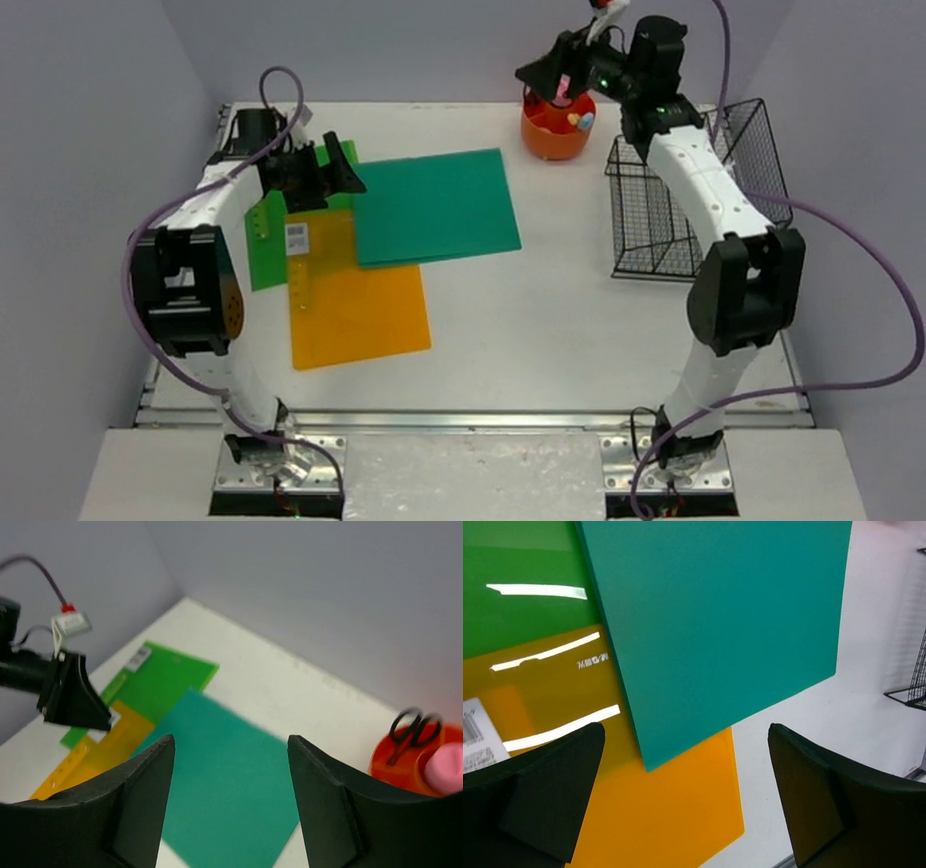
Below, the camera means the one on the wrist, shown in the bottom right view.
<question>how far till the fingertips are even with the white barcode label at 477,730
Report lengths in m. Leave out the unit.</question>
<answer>0.015</answer>
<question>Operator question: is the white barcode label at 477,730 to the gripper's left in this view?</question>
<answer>Yes</answer>
